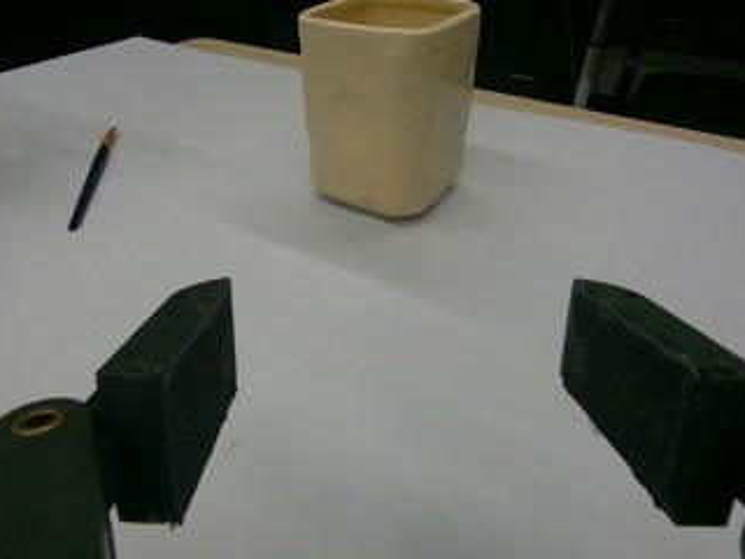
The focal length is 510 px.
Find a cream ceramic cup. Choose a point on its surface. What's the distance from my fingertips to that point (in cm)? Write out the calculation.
Where the fingertips would meet: pixel (395, 308), depth: about 11.2 cm
Cream ceramic cup: pixel (387, 50), depth: about 24.4 cm
Forward = object depth - fingertip depth = 24.4 - 11.2 = 13.2 cm
Right of the fingertips: about 0.7 cm
Down from the fingertips: about -11.7 cm
Distance = sqrt(forward^2 + right^2 + down^2) = sqrt(13.2^2 + 0.7^2 + (-11.7)^2) = 17.7 cm
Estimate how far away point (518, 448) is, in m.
0.192
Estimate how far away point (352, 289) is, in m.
0.265
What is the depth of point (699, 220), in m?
0.310
